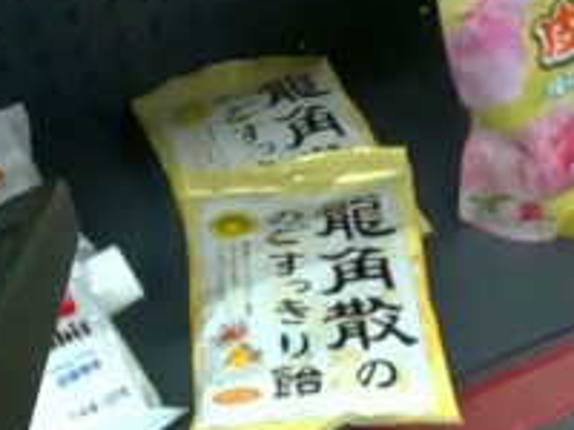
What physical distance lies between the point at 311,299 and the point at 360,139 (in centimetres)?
13.6

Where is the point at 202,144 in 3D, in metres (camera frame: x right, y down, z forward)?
(-0.050, -0.042, 0.586)

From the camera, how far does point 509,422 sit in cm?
48.8

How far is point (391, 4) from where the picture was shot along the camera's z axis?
66.8cm

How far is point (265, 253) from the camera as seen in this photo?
0.511 m

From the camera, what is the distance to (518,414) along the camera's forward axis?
0.489 meters

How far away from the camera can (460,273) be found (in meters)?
0.525

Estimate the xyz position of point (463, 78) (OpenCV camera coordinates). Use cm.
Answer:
(9.2, -7.0, 48.5)

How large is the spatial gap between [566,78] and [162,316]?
0.247m

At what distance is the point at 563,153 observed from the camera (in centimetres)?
49.7

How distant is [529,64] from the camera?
0.473m

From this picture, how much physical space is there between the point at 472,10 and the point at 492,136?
7.5cm

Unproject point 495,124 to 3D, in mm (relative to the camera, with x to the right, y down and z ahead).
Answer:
(112, -47, 497)

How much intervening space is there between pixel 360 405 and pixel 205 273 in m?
0.118

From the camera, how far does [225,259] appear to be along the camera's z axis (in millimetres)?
509

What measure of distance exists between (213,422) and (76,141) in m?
0.249

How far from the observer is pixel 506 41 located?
0.467 meters
